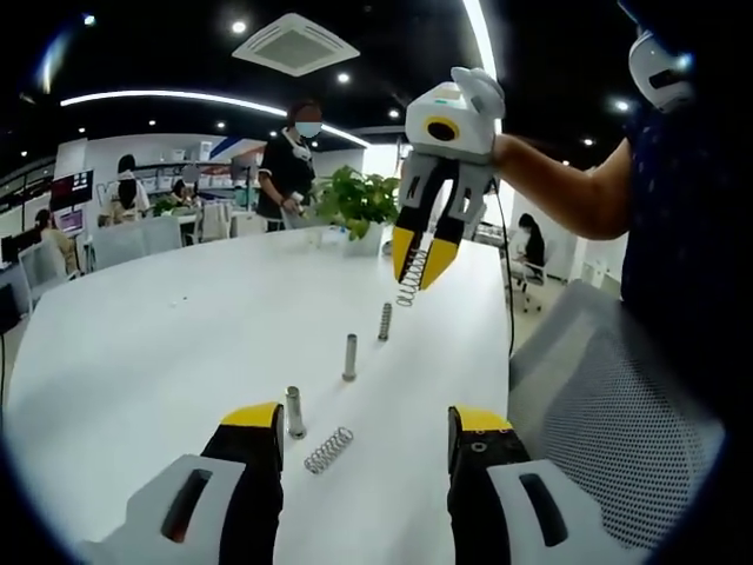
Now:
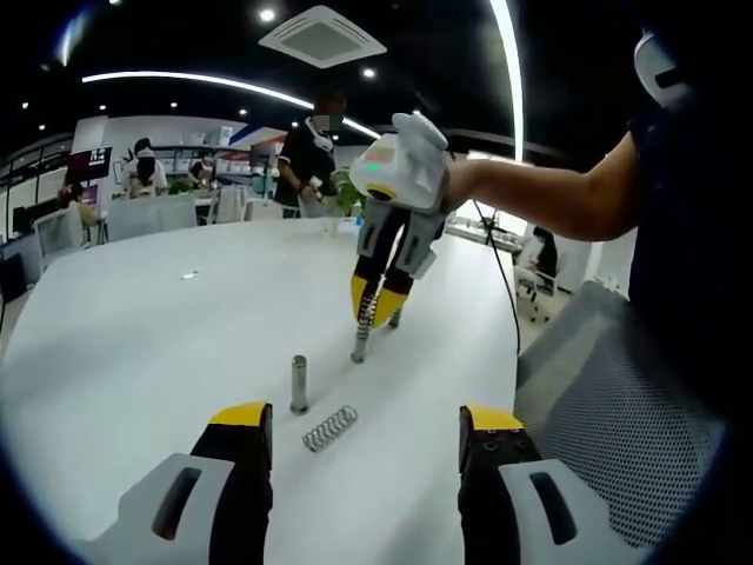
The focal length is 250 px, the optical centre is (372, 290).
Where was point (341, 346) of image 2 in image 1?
[332, 367]
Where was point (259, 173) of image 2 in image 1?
[241, 186]
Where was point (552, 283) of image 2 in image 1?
[541, 272]
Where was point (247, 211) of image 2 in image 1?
[232, 226]
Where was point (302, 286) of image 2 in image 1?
[291, 305]
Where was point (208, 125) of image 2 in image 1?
[188, 141]
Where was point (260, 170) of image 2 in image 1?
[242, 182]
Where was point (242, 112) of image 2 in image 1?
[221, 125]
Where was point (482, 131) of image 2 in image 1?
hidden
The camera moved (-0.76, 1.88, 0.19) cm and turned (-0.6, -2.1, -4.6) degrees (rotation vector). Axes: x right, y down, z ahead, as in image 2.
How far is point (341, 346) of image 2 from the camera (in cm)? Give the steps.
Match in image 1: (332, 367)
Lens distortion: small
Corrected for the turn = (332, 367) rotated by (0.6, 2.1, 4.6) degrees = (336, 361)
Disparity in y = 361 - 346 = 15 px
Pixels from centre = 361 - 290 = 71 px
Depth = (focal length × move down - pixels from centre × move ahead) / disparity = (250 × 1.88 - 71 × 0.19) / 15 = (470 - 13.49) / 15 = 456.51 / 15 = 30.4 cm
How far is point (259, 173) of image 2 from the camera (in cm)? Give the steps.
Match in image 1: (241, 186)
Lens distortion: too large to triangulate
Estimated depth ≈ 361.1 cm
